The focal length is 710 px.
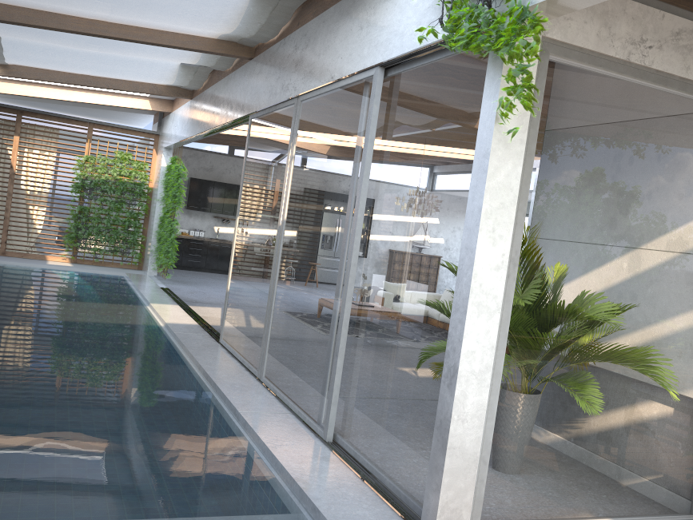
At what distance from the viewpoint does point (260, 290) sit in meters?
7.15

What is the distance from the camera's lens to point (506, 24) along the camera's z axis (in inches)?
129

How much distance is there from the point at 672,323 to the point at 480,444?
4.85ft

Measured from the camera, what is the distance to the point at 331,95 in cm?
589

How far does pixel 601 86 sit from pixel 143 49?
683 centimetres

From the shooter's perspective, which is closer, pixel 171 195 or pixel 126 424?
pixel 126 424

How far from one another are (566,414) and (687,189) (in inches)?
60.0

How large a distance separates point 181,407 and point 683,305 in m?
3.81

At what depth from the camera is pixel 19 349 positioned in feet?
23.0

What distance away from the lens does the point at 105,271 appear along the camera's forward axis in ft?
48.9

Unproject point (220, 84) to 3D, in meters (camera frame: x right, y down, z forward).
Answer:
(-1.81, -2.53, 10.22)

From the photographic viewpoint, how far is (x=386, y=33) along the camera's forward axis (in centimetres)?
494

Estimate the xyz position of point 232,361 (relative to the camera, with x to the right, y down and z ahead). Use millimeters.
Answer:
(-1210, 1075, 7539)

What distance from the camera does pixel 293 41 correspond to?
703cm

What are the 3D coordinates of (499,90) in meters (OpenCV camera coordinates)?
(0.73, -0.81, 3.36)

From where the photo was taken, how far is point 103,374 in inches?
256

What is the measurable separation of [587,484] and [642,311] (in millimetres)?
1059

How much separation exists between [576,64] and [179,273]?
13.8 m

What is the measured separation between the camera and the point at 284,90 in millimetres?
7114

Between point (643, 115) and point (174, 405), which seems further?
point (174, 405)

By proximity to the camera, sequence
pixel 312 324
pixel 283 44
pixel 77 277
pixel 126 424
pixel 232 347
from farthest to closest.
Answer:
pixel 77 277 → pixel 232 347 → pixel 283 44 → pixel 312 324 → pixel 126 424

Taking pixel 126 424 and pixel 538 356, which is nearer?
pixel 538 356

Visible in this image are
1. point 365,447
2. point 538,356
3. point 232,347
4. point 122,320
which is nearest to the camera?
point 538,356
